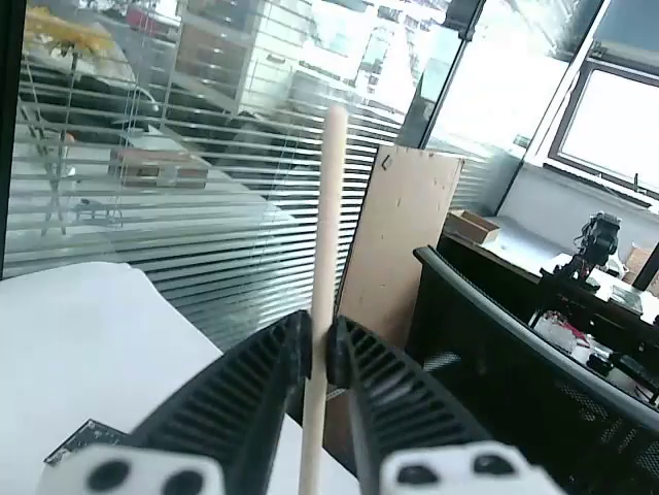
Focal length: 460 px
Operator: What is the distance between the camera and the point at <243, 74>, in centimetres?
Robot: 82.1 cm
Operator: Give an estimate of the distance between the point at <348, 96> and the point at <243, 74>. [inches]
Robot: 11.0 in
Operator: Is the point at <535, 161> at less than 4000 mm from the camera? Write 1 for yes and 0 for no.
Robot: 1
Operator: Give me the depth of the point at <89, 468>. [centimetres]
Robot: 7.4 cm
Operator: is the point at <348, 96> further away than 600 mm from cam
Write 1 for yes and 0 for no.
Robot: 1
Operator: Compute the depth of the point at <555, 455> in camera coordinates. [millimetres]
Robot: 569 mm
